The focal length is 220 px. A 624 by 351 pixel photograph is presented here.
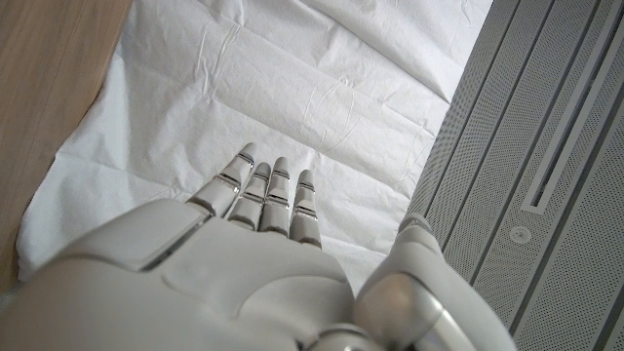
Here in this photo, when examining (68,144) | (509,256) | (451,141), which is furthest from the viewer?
(451,141)

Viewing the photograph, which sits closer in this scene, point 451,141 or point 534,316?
point 534,316

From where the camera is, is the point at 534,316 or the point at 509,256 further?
the point at 509,256

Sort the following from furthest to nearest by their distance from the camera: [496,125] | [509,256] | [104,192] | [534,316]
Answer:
[496,125], [509,256], [534,316], [104,192]

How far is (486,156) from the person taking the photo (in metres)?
1.245

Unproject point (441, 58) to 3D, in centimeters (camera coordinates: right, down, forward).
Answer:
(41.7, -35.4, 67.4)

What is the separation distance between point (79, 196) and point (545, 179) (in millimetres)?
1627

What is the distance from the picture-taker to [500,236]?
3.454 feet

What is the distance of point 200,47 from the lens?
0.488 meters

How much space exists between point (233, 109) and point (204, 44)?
0.465ft

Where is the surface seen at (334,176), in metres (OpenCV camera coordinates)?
(0.081, -0.010, 0.647)

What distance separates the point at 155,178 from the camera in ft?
1.634

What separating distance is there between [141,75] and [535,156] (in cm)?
156.8

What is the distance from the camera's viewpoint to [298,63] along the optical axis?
1.864ft

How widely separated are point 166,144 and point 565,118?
1602 millimetres

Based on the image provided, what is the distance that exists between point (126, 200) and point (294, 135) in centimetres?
41.1

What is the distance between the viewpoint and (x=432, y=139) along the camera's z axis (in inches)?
28.63

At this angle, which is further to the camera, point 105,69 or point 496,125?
point 496,125

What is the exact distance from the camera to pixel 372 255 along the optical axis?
733mm

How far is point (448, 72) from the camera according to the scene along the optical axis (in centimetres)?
69.0

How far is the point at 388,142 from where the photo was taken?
0.674 meters

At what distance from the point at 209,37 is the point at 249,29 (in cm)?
9.6

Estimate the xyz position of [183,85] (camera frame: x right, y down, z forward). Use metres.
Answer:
(-0.280, -0.199, 0.488)
